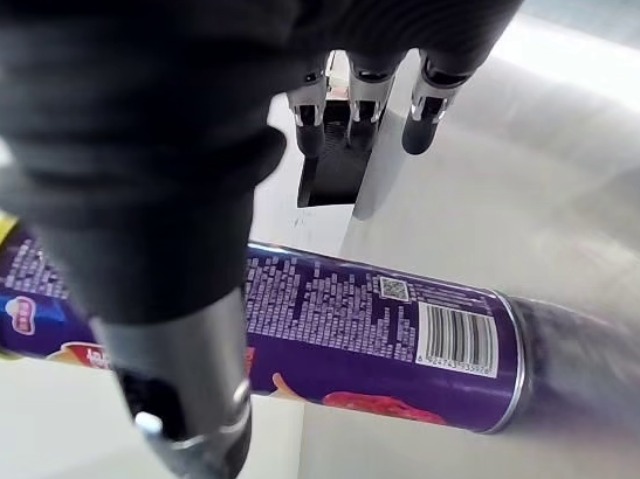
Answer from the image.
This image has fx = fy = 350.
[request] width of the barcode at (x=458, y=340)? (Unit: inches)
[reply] roughly 1.4 inches
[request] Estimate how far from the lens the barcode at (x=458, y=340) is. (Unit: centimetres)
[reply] roughly 15.1 centimetres
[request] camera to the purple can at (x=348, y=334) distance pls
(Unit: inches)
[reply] roughly 5.7 inches
